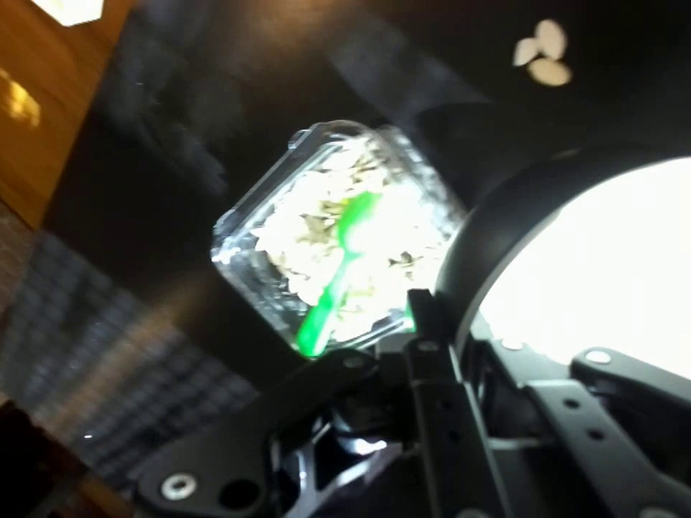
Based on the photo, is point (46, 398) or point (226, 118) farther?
point (46, 398)

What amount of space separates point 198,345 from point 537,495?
1.960ft

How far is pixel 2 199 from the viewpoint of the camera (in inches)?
86.32

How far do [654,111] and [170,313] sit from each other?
523 millimetres

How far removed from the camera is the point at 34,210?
84.43 inches

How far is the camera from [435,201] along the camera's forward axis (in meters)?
0.34

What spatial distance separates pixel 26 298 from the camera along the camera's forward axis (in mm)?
771

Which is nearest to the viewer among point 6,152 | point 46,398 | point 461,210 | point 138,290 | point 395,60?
point 395,60

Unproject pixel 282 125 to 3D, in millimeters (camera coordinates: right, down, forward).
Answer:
(-48, -101, 400)

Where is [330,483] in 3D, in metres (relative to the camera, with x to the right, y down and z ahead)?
(-0.003, 0.049, 0.114)

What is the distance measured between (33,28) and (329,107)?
156.7 centimetres

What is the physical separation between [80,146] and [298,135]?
252 mm

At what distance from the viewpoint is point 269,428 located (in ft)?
0.32

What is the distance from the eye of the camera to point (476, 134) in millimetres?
340

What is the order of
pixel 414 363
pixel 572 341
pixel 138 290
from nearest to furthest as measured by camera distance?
pixel 414 363 < pixel 572 341 < pixel 138 290

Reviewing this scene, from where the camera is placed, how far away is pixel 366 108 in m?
0.36

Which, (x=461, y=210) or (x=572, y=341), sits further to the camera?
(x=461, y=210)

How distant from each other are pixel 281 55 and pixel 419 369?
0.31 m

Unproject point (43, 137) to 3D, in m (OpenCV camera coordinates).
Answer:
(-1.035, -0.419, 1.820)

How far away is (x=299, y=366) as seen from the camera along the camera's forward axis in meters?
0.57

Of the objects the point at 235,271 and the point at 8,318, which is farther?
the point at 8,318

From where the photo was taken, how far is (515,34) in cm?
29.7
